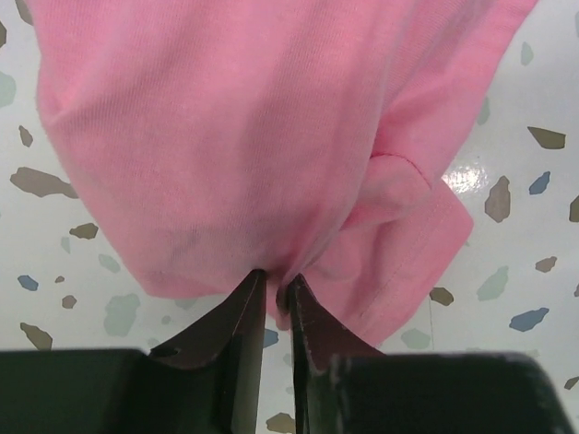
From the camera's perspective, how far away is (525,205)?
0.522ft

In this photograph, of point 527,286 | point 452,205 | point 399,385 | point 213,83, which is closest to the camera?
point 399,385

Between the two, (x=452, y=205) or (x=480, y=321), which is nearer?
(x=452, y=205)

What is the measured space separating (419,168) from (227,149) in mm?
65

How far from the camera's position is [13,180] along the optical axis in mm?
160

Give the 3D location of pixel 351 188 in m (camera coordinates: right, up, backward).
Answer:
(0.018, 0.008, -0.104)

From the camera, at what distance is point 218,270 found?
0.13 metres

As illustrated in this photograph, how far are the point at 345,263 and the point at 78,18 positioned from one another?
123mm

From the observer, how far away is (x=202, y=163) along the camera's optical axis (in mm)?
100

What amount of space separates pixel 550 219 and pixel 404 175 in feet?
0.30

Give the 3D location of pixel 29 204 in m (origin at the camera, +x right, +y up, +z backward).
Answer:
(-0.118, 0.006, -0.163)

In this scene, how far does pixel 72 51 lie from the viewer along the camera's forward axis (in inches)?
3.62

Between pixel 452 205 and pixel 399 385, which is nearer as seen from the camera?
pixel 399 385

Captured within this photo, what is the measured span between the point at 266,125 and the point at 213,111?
0.046 ft

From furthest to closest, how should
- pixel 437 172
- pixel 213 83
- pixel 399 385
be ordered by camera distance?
pixel 437 172, pixel 213 83, pixel 399 385

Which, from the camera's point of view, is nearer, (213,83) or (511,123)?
(213,83)

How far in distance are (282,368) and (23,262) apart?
0.448ft

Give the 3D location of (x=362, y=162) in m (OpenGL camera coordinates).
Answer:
(0.021, 0.015, -0.101)

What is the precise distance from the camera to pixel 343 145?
0.10 meters

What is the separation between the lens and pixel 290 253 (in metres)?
0.12

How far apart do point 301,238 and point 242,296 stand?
0.03 meters

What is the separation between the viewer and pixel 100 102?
9.1 cm

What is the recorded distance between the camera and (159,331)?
181mm
